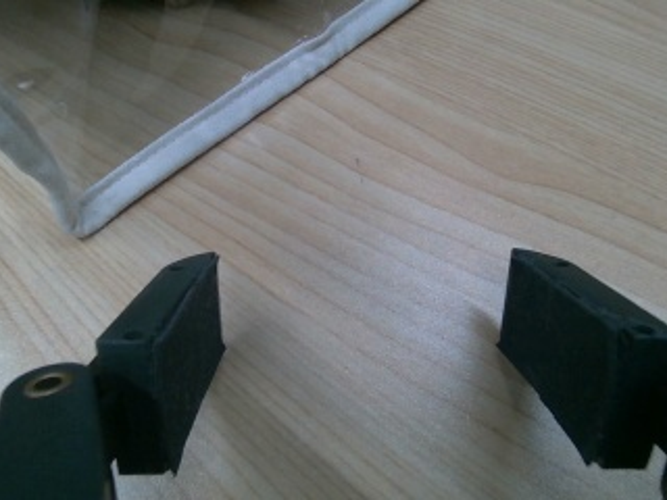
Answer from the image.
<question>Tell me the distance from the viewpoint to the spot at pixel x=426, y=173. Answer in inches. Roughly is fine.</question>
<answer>5 inches</answer>
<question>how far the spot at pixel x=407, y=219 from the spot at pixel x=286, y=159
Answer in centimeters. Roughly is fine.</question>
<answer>4 centimeters</answer>
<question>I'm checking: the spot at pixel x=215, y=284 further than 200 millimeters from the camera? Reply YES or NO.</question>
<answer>NO</answer>
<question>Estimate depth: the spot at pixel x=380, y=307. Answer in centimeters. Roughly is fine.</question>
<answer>11 centimeters</answer>
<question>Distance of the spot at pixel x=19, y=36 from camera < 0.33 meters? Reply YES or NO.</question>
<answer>YES</answer>
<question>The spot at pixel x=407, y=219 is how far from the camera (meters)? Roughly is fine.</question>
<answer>0.13 meters</answer>
